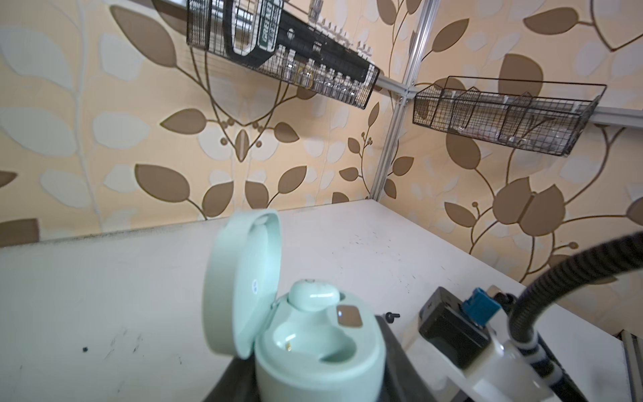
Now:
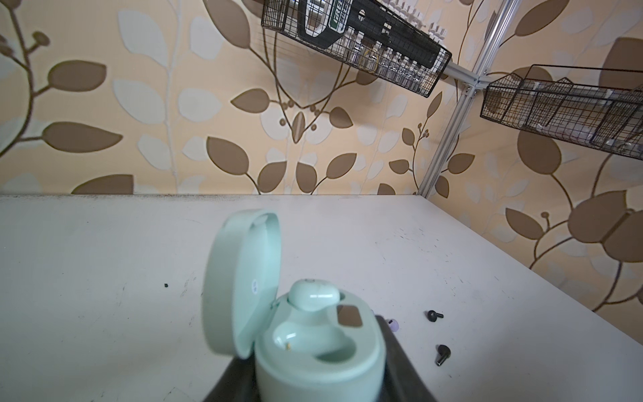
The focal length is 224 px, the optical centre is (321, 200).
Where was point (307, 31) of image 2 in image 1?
[236, 50]
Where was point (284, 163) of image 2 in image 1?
[231, 183]
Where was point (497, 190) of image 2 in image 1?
[436, 187]
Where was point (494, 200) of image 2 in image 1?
[434, 196]
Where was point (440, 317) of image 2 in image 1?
[397, 316]
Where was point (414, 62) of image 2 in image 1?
[347, 77]
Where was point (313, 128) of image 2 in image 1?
[259, 144]
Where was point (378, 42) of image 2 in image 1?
[310, 60]
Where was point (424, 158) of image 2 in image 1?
[371, 164]
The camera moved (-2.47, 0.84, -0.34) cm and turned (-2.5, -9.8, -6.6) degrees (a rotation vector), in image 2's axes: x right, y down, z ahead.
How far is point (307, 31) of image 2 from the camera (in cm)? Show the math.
In image 1: (236, 50)
Lens distortion: small, but non-square pixels can throw off triangulation
Depth ≈ 36.2 cm
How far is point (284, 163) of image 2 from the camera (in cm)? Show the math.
In image 1: (231, 183)
Lens distortion: small
Without the rotation = (231, 183) rotated by (2.5, 9.8, 6.6) degrees = (276, 167)
Disparity in x = 276 − 284 = -8 px, too small to triangulate
Depth ≈ 62.2 cm
